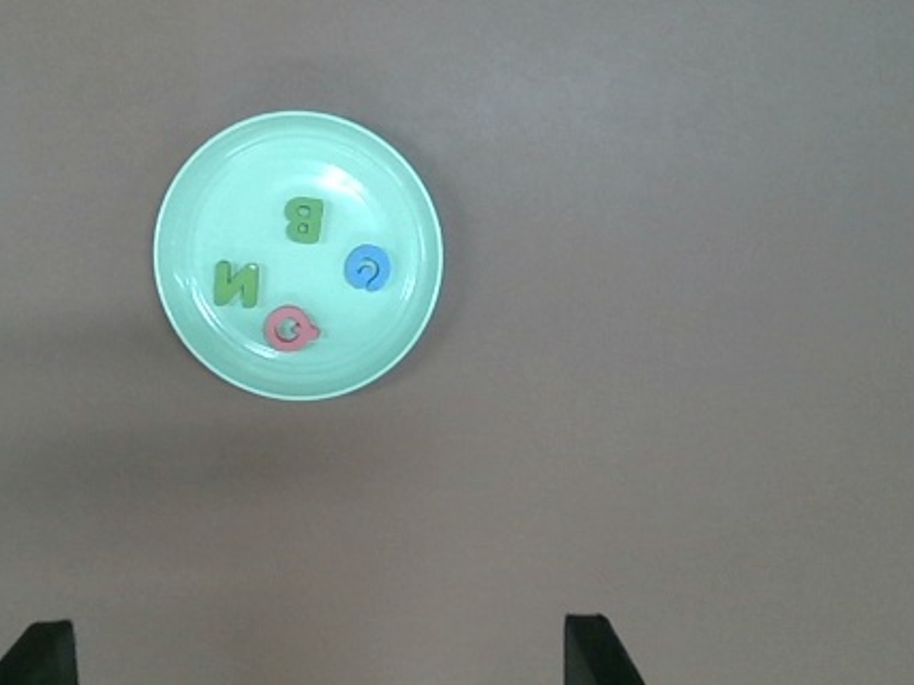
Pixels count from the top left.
For the pale green plate, the width is 0.20 meters.
